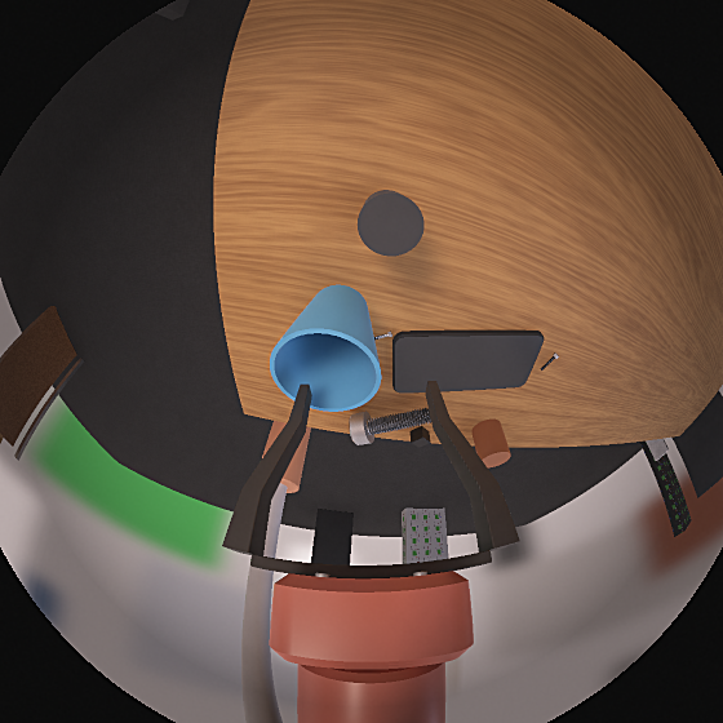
Q1. Tool tip moves 12 centimetres along its heading. Still short of the phone afterwards? Answer yes or no.
A1. no

Q2. How far do the fingertips need to slide left or right to match up with the phone in cm? A rough figure will do. Leave out the unit. Use signs: + is left.
A2. -9

Q3. From the fingertips, how far forward (along the gripper axis) is the block in cm? A rough figure will do. Leave out the unit.
A3. 6

Q4. Side of the block with respect to the end effector: left or right?
A4. right

Q5. gripper to the cup: go left or go right?
A5. left

Q6. Ignoring left-right and up-down, how far ahead of the fingers along the gripper's axis is the cylinder @ [390, 224] in cm? A rough figure will do. Leave out the unit.
A6. 2

